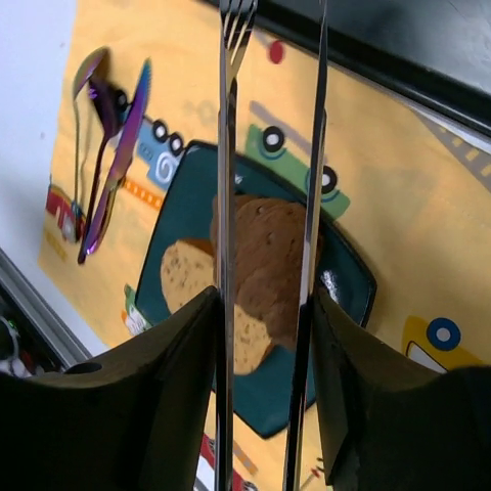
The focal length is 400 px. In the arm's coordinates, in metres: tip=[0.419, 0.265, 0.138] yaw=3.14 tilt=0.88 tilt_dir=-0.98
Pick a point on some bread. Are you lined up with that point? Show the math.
Bread: at (185, 270)
Where the gripper would land if it went straight down: (380, 248)
Gap right in the image ≈ -0.139 m
Gap up in the image ≈ -0.028 m
Image right, in the arm's axes = (cos(yaw), sin(yaw)) = (cos(3.14), sin(3.14)) = (-1.000, 0.002)
Image up, in the arm's axes = (-sin(yaw), cos(yaw)) = (-0.002, -1.000)
Move = gap right * image right + gap up * image up = -0.139 * (-1.000, 0.002) + (-0.028) * (-0.002, -1.000) = (0.139, 0.028) m
New position = tip + move = (0.419, 0.265) + (0.139, 0.028) = (0.558, 0.293) m
Length of the move = sqrt(0.139^2 + 0.028^2) = 0.142 m
Lined up (within 0.02 m)? 0.142 >= 0.02, so no
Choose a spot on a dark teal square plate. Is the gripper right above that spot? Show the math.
Dark teal square plate: at (263, 393)
Where the gripper would land if it went straight down: (380, 248)
Gap right in the image ≈ -0.082 m
Gap up in the image ≈ -0.121 m
Image right, in the arm's axes = (cos(yaw), sin(yaw)) = (cos(3.14), sin(3.14)) = (-1.000, 0.002)
Image up, in the arm's axes = (-sin(yaw), cos(yaw)) = (-0.002, -1.000)
Move = gap right * image right + gap up * image up = -0.082 * (-1.000, 0.002) + (-0.121) * (-0.002, -1.000) = (0.082, 0.121) m
New position = tip + move = (0.419, 0.265) + (0.082, 0.121) = (0.501, 0.386) m
Length of the move = sqrt(0.082^2 + 0.121^2) = 0.146 m
Lined up (within 0.02 m)? 0.146 >= 0.02, so no
